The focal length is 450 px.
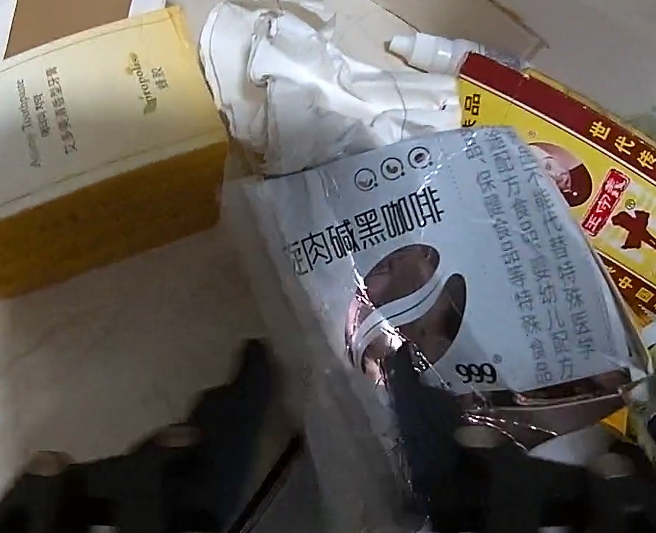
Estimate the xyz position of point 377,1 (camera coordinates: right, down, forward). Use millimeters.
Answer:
(28, -152, 222)

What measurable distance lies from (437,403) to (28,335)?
0.12m

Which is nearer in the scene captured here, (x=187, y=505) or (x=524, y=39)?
(x=187, y=505)

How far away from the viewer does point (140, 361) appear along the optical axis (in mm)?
124

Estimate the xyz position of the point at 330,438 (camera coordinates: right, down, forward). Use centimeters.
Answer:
(0.1, 4.6, 11.3)

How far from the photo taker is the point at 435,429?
8.7 cm

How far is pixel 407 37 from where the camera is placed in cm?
20.1

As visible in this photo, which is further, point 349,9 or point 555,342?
point 349,9

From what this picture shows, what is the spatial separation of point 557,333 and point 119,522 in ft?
0.36

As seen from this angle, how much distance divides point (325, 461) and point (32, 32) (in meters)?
0.18

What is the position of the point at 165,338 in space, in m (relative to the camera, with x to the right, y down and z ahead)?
(-0.050, 0.023, 0.130)

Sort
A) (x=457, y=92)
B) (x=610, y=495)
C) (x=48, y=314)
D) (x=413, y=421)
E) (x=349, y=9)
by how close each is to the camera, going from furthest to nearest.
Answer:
(x=349, y=9) > (x=457, y=92) > (x=48, y=314) > (x=413, y=421) > (x=610, y=495)

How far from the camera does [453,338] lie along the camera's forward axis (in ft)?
0.38

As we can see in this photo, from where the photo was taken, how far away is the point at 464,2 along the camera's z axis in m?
0.20

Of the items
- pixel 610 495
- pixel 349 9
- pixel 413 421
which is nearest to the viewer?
pixel 610 495

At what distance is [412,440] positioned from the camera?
87mm

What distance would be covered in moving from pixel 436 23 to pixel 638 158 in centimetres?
13.7

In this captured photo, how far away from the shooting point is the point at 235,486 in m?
0.08

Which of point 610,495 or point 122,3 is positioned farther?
point 122,3

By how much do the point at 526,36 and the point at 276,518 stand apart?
0.808ft

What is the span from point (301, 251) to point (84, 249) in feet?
0.21

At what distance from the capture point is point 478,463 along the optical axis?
76 millimetres

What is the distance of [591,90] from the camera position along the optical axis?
196mm
